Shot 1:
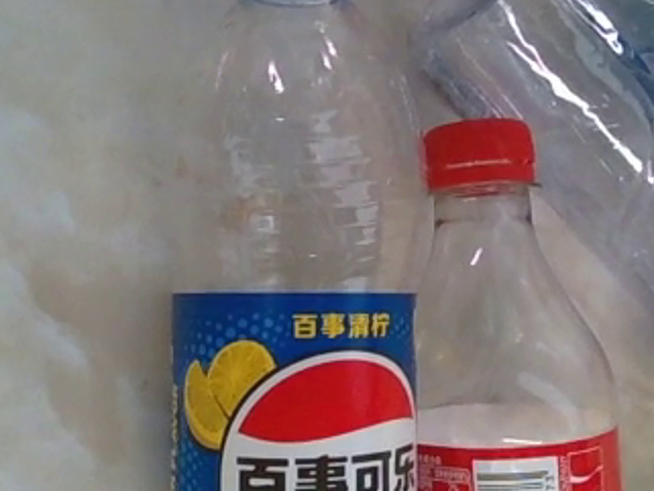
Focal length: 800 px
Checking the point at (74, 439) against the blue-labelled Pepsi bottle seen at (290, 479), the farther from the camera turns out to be the point at (74, 439).
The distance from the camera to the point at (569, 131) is nine inches.
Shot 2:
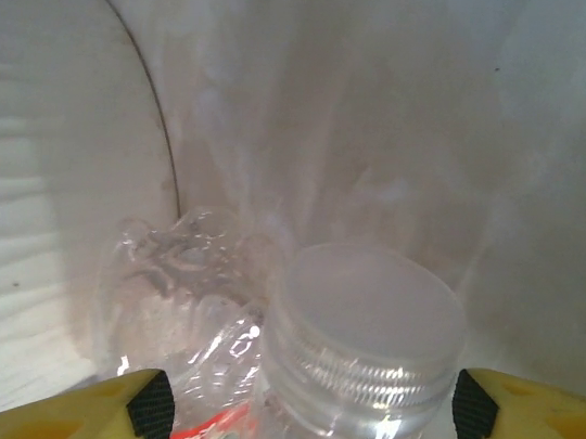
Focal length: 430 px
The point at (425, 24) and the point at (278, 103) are two inches apart.
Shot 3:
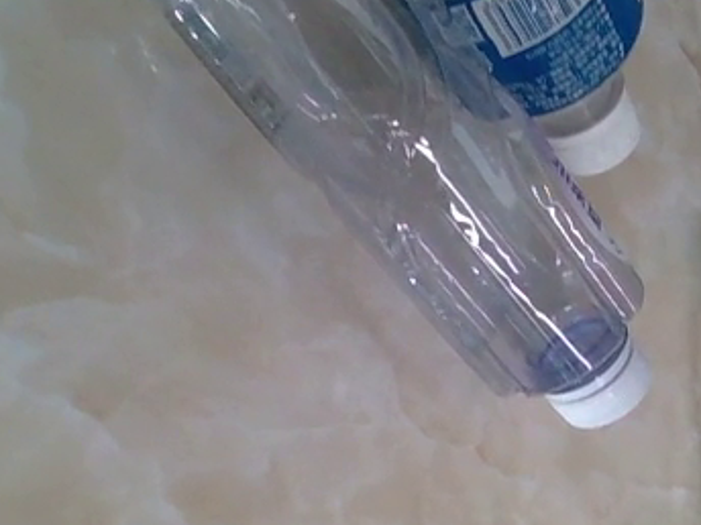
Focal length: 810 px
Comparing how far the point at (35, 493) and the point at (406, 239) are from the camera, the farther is the point at (406, 239).
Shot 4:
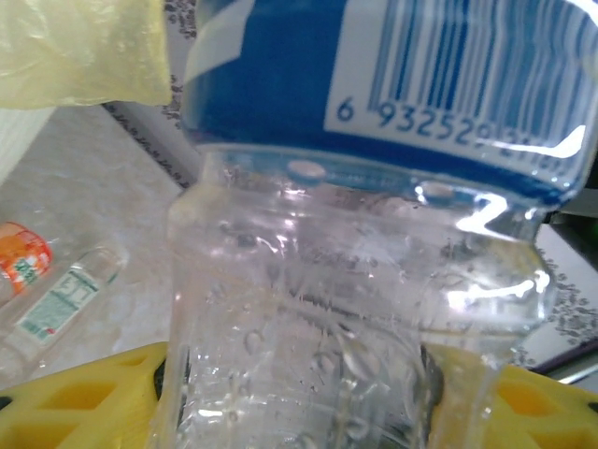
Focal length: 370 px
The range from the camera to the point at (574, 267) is nineteen inches.
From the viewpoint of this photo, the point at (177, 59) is twenty-five inches away.
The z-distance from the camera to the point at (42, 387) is three inches.
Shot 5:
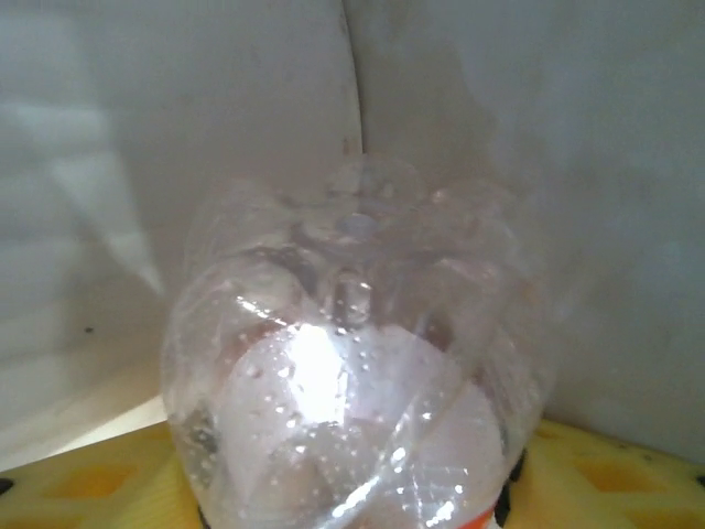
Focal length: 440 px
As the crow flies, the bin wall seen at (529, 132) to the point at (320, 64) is two inches.
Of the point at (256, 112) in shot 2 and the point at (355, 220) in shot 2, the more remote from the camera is the point at (256, 112) in shot 2.
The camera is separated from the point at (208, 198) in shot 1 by seven inches.
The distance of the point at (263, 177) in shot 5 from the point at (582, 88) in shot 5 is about two inches.
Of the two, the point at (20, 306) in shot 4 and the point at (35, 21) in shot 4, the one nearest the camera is the point at (35, 21) in shot 4.
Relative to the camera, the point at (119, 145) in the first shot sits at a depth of eight inches.
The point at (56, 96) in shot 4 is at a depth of eight inches.
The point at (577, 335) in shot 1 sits eight inches from the camera.
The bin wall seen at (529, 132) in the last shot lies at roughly three inches from the camera.
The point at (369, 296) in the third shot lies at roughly nine inches from the camera.
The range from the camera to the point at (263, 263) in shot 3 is nine inches.
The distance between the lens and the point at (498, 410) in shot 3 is ten inches.
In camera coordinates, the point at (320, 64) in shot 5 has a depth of four inches.
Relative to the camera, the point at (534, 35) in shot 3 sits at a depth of nine inches.
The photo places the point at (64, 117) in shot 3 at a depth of eight inches.
